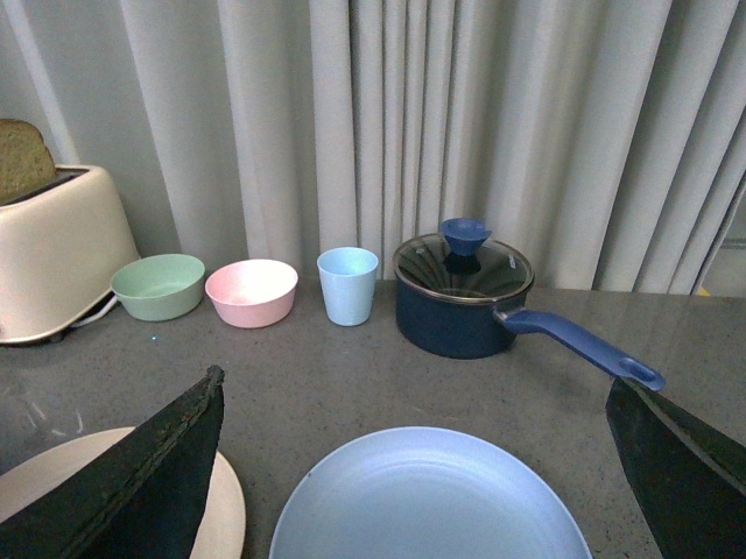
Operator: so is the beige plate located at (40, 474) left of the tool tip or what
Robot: Yes.
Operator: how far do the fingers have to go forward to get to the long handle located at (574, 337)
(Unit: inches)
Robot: I'd say 10.7 inches.
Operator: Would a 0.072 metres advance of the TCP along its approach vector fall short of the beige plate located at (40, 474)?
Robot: Yes.
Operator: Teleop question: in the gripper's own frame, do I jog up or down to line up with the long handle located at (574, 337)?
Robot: In the gripper's frame, pointing straight at the long handle located at (574, 337) requires the gripper to move down.
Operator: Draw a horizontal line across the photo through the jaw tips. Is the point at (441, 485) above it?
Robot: No.
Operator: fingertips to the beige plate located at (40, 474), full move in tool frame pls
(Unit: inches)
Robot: The fingertips will meet the beige plate located at (40, 474) after a gripper-frame move of 11.0 inches left, 9.9 inches down and 6.7 inches forward.
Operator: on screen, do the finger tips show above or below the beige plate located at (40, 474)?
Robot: The finger tips appear above the beige plate located at (40, 474) in the shot.
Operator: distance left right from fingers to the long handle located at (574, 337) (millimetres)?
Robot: 177 millimetres right to line up with the long handle located at (574, 337).
